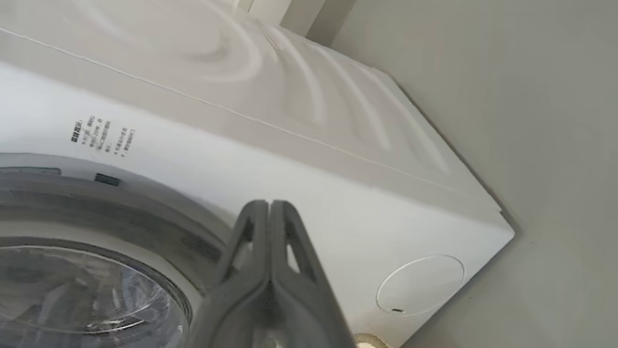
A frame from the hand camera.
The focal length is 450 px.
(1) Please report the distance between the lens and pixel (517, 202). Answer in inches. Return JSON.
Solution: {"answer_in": 21.2}
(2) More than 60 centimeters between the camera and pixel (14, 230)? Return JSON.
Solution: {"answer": false}
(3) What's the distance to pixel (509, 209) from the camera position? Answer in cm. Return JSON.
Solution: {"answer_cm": 54.4}
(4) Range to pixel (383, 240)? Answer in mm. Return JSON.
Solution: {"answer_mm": 464}
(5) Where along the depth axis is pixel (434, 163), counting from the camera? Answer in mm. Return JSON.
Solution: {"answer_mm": 534}
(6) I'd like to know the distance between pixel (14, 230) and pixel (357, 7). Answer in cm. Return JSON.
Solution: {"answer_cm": 88.3}
